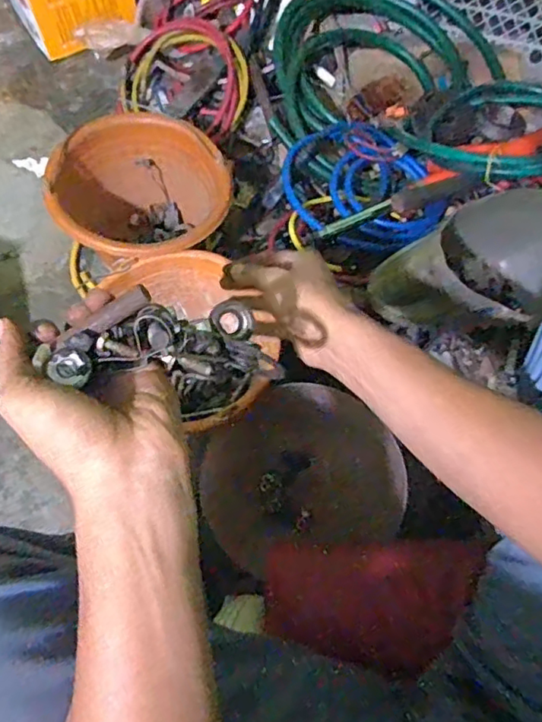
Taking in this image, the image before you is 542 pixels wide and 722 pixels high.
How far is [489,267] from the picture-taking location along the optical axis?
31.87 inches

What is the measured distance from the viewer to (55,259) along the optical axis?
0.934m

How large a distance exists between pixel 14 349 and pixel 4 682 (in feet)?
0.547

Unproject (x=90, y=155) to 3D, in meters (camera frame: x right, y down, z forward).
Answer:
(-0.264, -0.301, 0.830)

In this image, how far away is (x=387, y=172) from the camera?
2.861 ft

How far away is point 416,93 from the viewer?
1008 mm

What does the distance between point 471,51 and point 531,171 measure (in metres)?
0.379

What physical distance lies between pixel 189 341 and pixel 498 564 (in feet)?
1.094

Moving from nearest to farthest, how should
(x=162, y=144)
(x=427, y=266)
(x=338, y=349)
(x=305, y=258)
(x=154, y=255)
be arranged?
(x=338, y=349), (x=305, y=258), (x=427, y=266), (x=154, y=255), (x=162, y=144)

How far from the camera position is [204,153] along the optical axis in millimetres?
813

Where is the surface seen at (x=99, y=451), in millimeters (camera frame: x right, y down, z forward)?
(-83, 44, 276)

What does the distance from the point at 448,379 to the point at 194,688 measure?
0.824ft

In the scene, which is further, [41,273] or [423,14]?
[423,14]

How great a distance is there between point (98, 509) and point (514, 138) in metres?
0.888

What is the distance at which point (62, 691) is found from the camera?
0.294 meters

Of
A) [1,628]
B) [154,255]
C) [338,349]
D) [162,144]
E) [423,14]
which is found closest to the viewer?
[1,628]

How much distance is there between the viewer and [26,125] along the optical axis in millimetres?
997

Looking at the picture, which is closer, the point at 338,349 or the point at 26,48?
the point at 338,349

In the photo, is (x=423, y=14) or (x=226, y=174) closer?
(x=226, y=174)

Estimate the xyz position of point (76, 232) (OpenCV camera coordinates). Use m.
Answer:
(-0.254, -0.167, 0.740)

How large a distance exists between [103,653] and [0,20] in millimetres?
1225

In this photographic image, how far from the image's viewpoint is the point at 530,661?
431mm

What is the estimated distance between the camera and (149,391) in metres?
0.311
